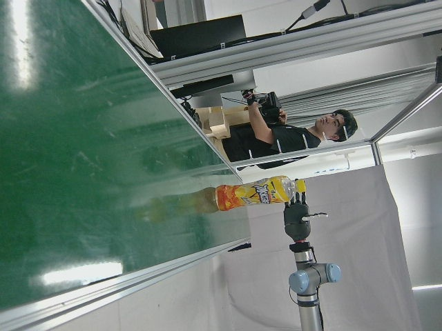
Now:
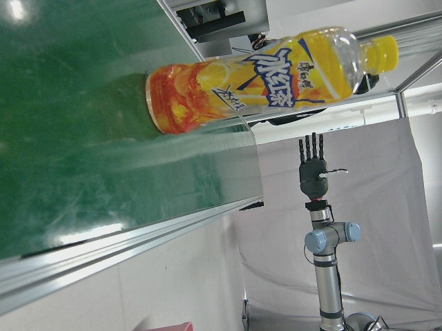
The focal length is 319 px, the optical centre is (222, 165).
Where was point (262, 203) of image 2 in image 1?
[249, 245]
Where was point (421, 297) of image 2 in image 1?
out of view
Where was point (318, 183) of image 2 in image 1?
[300, 226]
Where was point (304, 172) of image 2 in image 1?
[288, 215]
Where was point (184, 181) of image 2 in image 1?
[181, 229]
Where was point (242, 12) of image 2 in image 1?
[230, 75]
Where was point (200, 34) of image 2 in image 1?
[193, 92]
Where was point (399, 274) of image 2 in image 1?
[381, 314]
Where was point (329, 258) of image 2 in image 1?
[312, 298]
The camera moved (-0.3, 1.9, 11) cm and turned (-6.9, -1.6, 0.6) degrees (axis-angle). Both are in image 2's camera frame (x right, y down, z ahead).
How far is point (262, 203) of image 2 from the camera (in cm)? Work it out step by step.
Same point in image 1: (249, 245)
Lens distortion: small
With the camera's turn undone = (249, 245) rotated by (6.9, 1.6, -0.6) degrees = (258, 205)
Parallax in x = 258 - 262 = -4 px, too small to triangulate
Depth by eye ~ 140.8 cm
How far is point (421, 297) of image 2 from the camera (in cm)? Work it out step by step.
Same point in image 1: out of view, so can't triangulate
Depth by eye ~ 147.4 cm
